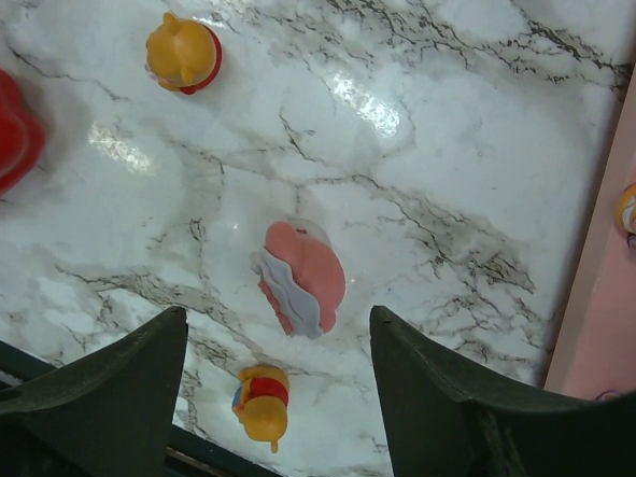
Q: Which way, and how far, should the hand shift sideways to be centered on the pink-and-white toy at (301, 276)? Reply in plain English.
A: 0.9 cm right or so.
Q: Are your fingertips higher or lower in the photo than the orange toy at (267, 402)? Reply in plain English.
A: In the photo, the fingertips appear higher than the orange toy at (267, 402).
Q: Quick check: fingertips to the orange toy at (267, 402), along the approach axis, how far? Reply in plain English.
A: 0.9 cm from the fingertips.
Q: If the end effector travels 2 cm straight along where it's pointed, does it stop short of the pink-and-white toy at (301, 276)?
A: yes
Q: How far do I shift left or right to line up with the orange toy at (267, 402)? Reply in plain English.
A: Estimate: 0.9 cm left.
